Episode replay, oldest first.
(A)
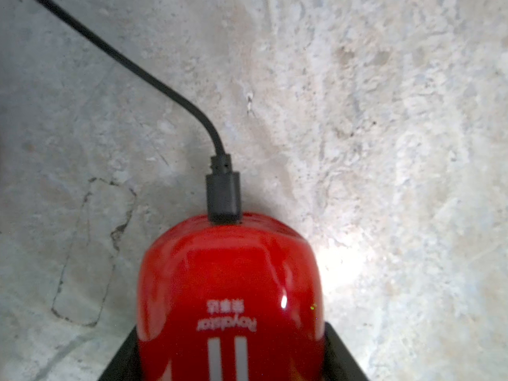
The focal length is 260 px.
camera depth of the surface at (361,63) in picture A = 98 mm.
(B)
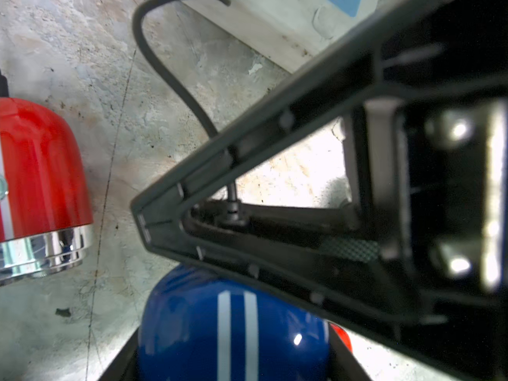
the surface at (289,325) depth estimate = 66 mm.
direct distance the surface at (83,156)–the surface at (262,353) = 122 mm.
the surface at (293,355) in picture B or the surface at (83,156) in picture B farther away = The surface at (83,156) in picture B.
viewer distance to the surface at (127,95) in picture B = 137 mm.
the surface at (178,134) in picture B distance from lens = 146 mm.
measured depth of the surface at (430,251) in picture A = 107 mm.
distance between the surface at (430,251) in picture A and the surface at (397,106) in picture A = 54 mm.
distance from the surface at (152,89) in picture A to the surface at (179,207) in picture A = 43 mm.
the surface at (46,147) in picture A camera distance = 91 mm.
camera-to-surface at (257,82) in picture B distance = 167 mm.
